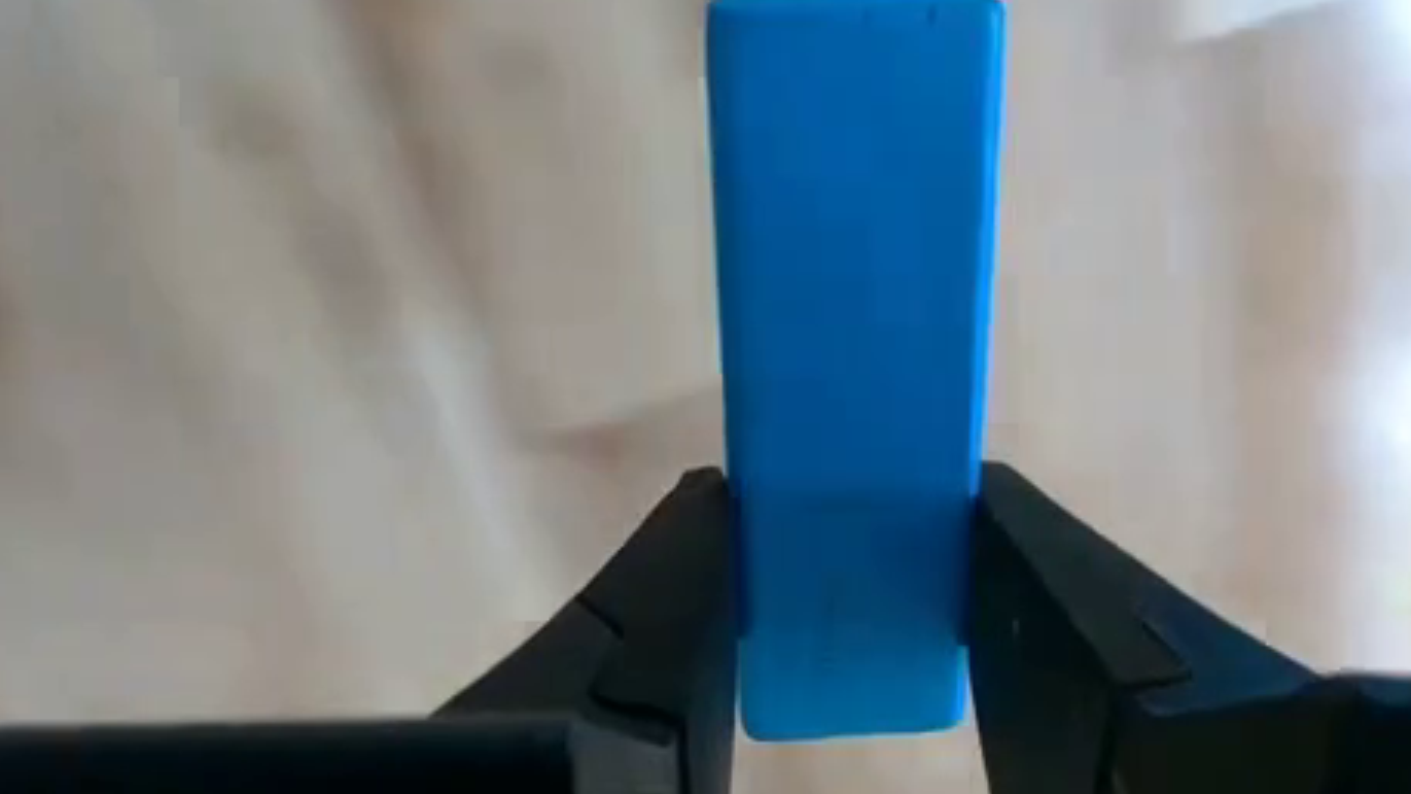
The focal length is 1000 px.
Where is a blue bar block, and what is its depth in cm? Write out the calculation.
Position in the image: (856, 75)
Opposite edges: (724, 363), (983, 363)
Apparent size = 983 - 724 = 259 px
True size ~ 2.2 cm
Depth = focal length * true size / apparent size = 1000 * 2.2 / 259 = 8.5 cm
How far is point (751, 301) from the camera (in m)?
0.08
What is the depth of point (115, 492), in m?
0.15
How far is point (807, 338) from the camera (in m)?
0.09
